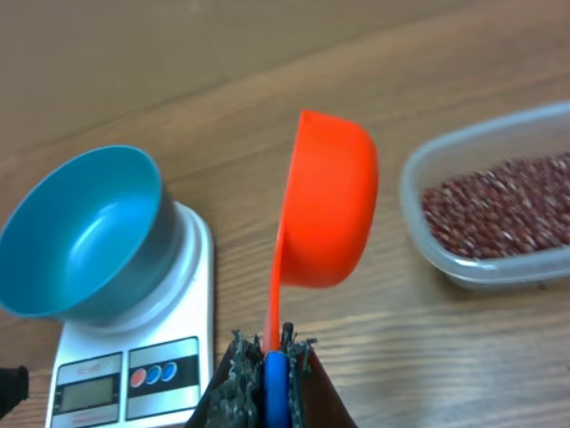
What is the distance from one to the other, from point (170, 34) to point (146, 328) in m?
0.37

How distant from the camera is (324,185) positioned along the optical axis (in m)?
0.12

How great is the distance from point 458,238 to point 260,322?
0.17 meters

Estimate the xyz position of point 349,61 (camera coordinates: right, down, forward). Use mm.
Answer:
(82, -193, 512)

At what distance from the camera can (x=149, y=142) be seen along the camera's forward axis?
1.803 ft

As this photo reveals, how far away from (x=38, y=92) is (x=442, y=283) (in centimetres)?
58.0

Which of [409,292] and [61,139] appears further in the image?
[61,139]

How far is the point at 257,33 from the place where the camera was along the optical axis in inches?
20.48

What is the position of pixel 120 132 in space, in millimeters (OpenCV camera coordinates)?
(-240, -118, 587)

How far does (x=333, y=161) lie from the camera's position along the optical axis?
122 mm

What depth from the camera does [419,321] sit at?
0.31 m

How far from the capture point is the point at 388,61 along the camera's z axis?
1.603 ft

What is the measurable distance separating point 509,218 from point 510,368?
0.332ft

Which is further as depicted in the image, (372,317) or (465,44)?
(465,44)

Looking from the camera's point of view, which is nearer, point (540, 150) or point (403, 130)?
point (540, 150)

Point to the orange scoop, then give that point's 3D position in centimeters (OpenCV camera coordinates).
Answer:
(327, 204), at (1.2, -0.3, 11.9)

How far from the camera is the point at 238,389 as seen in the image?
0.224ft

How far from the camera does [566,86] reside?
38.6 cm
